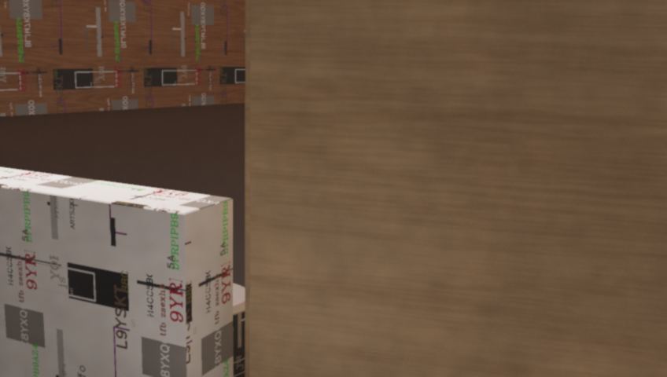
**How far is the spot at pixel [332, 349] from where the picture was taken? Give it in centimeters. Return JSON.**
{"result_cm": 46.8}

**Along the viewing direction, how far away is the spot at pixel [234, 297]? Give it in centimeters. Return JSON.**
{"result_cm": 55.5}

**Judging from the image, how far is the spot at pixel [106, 239] from the spot at pixel [554, 31]? Give it in centimeters. Return JSON.**
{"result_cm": 29.2}

